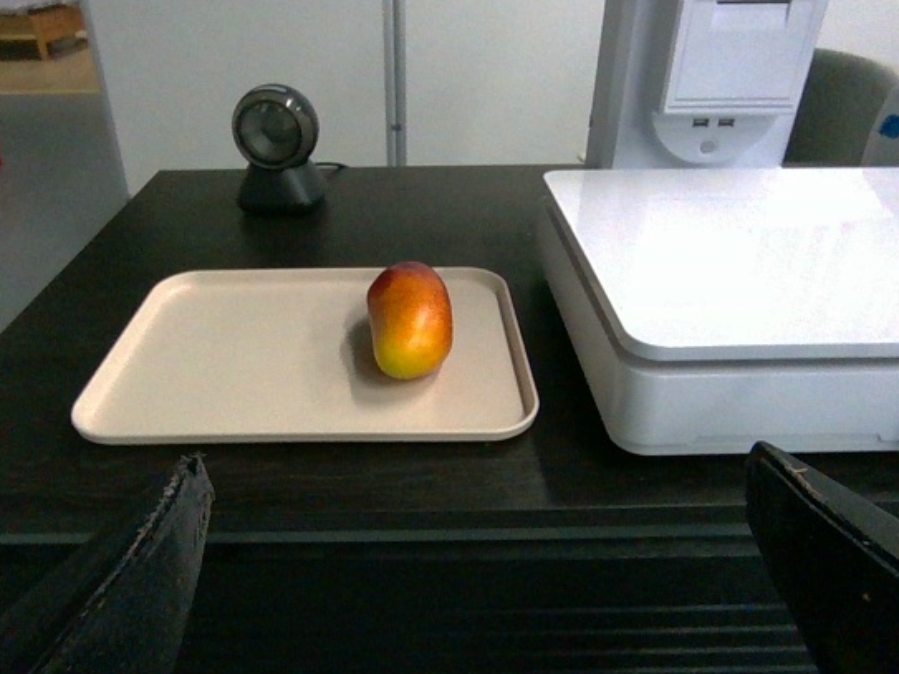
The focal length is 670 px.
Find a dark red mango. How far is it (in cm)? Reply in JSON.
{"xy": [411, 318], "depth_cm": 44.7}
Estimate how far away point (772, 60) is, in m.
0.58
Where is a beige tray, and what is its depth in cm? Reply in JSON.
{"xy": [234, 361], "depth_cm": 49.0}
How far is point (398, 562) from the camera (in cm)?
37.8
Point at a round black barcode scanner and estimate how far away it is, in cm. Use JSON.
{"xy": [280, 149], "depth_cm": 71.4}
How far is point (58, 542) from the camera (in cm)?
37.6
